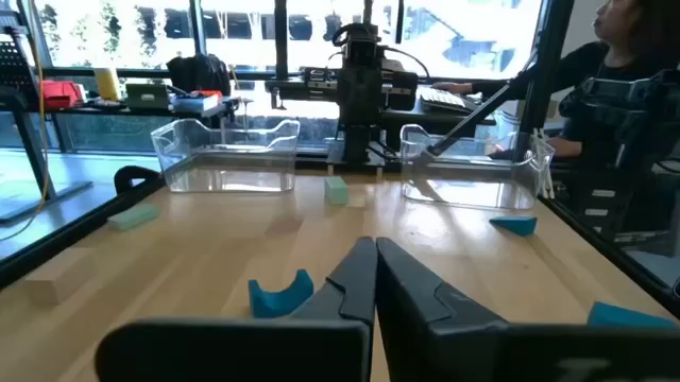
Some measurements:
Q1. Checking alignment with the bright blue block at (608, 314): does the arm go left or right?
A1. right

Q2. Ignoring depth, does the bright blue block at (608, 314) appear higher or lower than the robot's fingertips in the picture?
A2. lower

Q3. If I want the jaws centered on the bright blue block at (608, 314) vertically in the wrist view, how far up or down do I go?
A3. down: 157 mm

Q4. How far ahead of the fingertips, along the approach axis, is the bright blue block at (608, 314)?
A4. 163 mm

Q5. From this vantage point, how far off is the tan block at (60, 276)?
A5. 351 mm

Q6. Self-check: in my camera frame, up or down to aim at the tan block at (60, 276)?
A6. down

